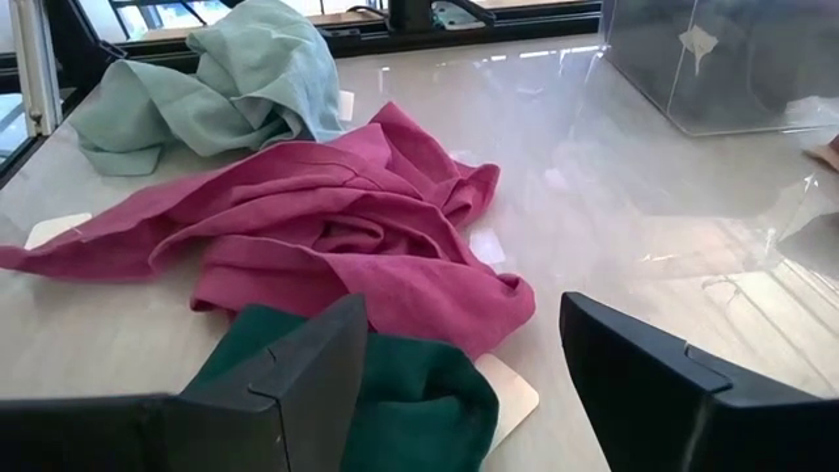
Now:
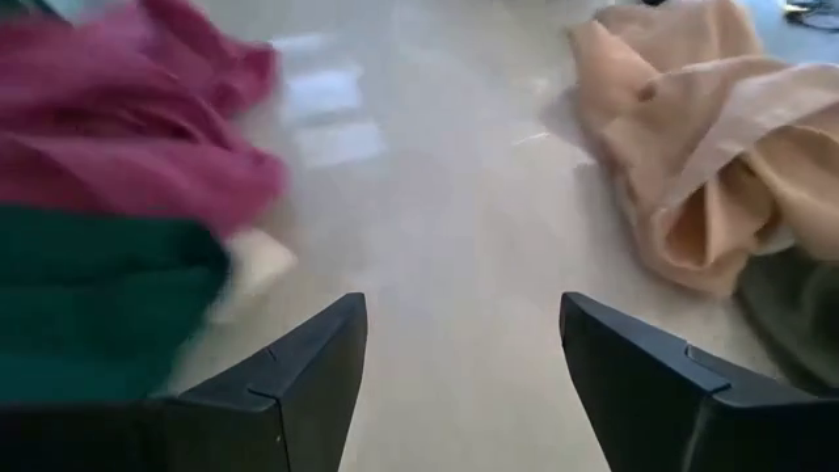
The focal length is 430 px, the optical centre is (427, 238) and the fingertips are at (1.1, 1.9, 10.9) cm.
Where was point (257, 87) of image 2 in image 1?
[481, 206]
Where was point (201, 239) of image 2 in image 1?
[458, 361]
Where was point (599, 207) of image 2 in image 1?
out of view
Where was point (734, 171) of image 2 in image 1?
out of view
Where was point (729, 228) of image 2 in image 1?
out of view
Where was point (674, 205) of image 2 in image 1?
out of view
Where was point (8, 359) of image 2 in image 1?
out of view
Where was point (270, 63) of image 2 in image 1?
[494, 182]
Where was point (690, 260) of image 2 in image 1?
out of view
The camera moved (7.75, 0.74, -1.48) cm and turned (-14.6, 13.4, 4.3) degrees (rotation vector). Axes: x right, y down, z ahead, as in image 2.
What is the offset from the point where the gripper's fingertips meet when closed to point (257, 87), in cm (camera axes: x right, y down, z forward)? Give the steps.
In image 1: (481, 206)
Lens distortion: small
Corrected for the turn = (481, 206) rotated by (14.6, -13.4, -4.3) degrees = (373, 90)
Shift in x = 373 - 257 = 116 px
Pixels from centre = 373 - 427 = -54 px
Depth = (focal length * move right - pixels from centre * move ahead) / shift = (430 * 7.75 - (-54) * (-1.48)) / 116 = (3332.5 - 79.92) / 116 = 3252.58 / 116 = 28.0 cm
Right of the camera: about -11.2 cm
Down from the camera: about -10.0 cm
From the fingertips = (right, down, depth) - fingertips = (-11.2, -10.0, 28.0) - (1.1, 1.9, 10.9) = (-12.3, -11.9, 17.1) cm
Between the fingers? no
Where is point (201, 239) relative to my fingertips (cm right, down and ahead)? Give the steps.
In image 1: (458, 361)
Lens distortion: small
Corrected for the turn = (458, 361) rotated by (14.6, -13.4, -4.3) degrees = (362, 250)
Shift in x = 362 - 201 = 161 px
Pixels from centre = 362 - 427 = -65 px
Depth = (focal length * move right - pixels from centre * move ahead) / shift = (430 * 7.75 - (-65) * (-1.48)) / 161 = (3332.5 - 96.2) / 161 = 3236.3 / 161 = 20.1 cm
Right of the camera = (x - centre x) * depth / focal length = (201 - 427) * 20.1 / 430 = -10.6 cm
Down from the camera = (y - centre y) * depth / focal length = (239 - 238) * 20.1 / 430 = 0.0 cm
From the fingertips = (right, down, depth) - fingertips = (-10.6, 0.0, 20.1) - (1.1, 1.9, 10.9) = (-11.7, -1.9, 9.2) cm
Between the fingers? no
